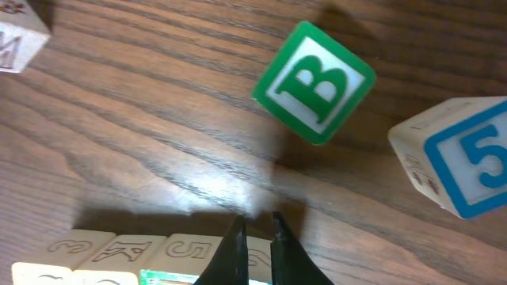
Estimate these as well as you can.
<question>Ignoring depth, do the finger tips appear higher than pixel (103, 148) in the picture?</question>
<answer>No.</answer>
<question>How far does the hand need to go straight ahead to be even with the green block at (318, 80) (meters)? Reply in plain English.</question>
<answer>Estimated 0.011 m.</answer>
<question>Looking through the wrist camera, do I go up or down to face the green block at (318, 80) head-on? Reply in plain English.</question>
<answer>Up in the wrist-cam view.</answer>
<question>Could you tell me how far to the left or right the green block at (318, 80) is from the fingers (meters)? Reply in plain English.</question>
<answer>For the green block at (318, 80): 0.022 m to the right.</answer>
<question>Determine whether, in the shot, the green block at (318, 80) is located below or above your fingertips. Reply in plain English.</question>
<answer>In the shot, the green block at (318, 80) is above the fingertips.</answer>
